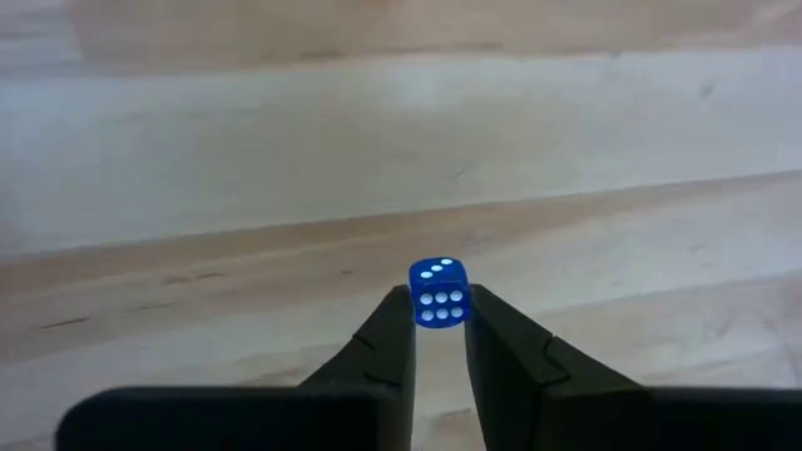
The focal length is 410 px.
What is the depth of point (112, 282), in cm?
12.2
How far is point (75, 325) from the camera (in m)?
0.126
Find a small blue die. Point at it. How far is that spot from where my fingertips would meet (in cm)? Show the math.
Where the fingertips would meet: pixel (442, 300), depth: about 11.0 cm
Small blue die: pixel (439, 276), depth: about 9.9 cm
Forward = object depth - fingertip depth = 9.9 - 11.0 = -1.1 cm
Right of the fingertips: about -0.2 cm
Down from the fingertips: about -0.8 cm
Straight-line distance = sqrt(forward^2 + right^2 + down^2) = sqrt((-1.1)^2 + (-0.2)^2 + (-0.8)^2) = 1.4 cm
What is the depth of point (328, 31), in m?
0.103
